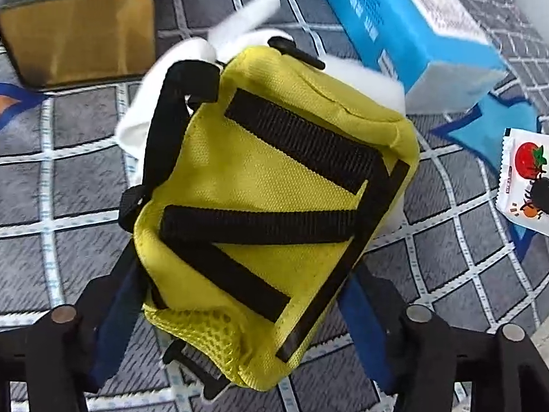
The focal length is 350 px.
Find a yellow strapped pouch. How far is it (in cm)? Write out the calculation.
Pixel: (260, 202)
Endpoints: (147, 142), (352, 268)
Apparent span = √((352 − 147)² + (268 − 142)²) = 241 px
Real span ≈ 7.0 cm
Depth = focal length × real span / apparent span = 350 × 7.0 / 241 = 10.2 cm
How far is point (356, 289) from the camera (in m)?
0.089
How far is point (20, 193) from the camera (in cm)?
13.8
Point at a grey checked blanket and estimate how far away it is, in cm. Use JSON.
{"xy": [27, 202], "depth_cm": 13.7}
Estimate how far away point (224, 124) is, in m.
0.100
